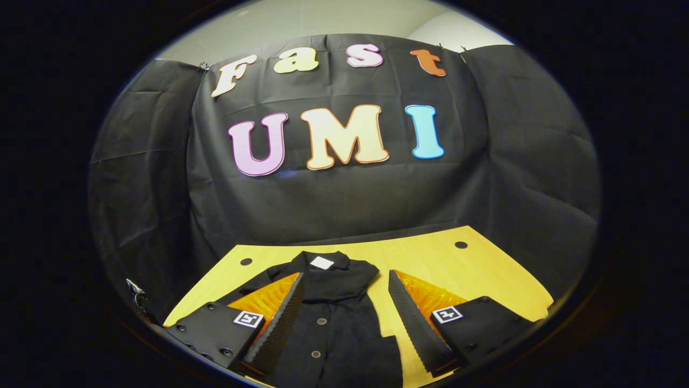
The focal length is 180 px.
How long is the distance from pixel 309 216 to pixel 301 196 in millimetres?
106

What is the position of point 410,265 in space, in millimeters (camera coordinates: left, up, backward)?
(-212, -184, -479)

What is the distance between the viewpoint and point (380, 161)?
0.710m

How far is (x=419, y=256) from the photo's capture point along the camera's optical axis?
0.518 m

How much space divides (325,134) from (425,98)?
1.754ft

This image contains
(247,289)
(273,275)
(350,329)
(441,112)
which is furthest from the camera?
(441,112)

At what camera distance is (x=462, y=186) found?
2.427ft

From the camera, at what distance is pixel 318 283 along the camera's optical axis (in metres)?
0.444

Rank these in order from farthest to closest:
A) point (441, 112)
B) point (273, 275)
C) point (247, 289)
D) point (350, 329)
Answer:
point (441, 112) → point (273, 275) → point (247, 289) → point (350, 329)

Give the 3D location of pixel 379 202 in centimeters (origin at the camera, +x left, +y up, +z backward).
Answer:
(-17.4, 4.4, -76.0)

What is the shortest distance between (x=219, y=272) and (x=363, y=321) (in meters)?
0.531

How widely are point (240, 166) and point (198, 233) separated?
0.508 meters

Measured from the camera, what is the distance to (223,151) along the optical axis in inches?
26.06

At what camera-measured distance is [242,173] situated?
0.710m

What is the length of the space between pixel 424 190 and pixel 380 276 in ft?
1.663

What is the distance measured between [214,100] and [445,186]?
1.271m

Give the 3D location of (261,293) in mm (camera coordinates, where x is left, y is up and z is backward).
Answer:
(54, -65, -102)

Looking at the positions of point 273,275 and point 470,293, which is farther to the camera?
point 273,275

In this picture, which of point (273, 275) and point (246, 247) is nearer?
point (273, 275)

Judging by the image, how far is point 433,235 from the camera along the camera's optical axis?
619mm

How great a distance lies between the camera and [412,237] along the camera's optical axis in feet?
2.109

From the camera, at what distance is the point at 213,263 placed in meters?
0.816

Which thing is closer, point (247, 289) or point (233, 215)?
point (247, 289)
